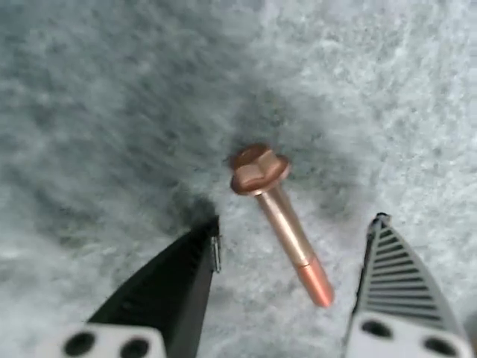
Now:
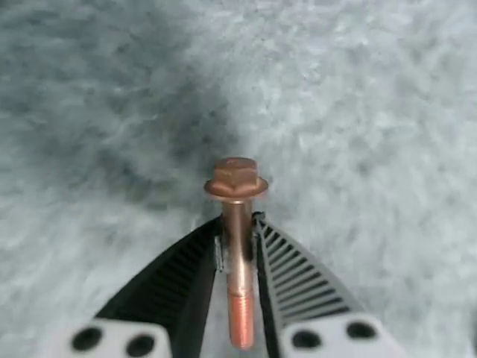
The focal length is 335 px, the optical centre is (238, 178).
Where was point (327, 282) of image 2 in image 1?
on the gripper
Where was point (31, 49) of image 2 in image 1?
out of view
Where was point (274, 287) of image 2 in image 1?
on the gripper
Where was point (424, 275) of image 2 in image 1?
hidden
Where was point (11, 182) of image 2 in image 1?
out of view
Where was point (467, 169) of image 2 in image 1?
[426, 236]
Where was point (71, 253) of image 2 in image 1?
out of view
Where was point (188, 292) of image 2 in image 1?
on the gripper
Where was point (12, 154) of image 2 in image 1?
out of view
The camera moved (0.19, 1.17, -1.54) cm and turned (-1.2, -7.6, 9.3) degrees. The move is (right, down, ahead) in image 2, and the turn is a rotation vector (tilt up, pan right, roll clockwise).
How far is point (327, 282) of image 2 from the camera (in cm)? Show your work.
Match in image 1: it moves with the camera, so can't triangulate
Depth by eye ≈ 9.1 cm
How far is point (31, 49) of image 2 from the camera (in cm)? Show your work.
Match in image 1: out of view, so can't triangulate
Depth by eye ≈ 10.8 cm
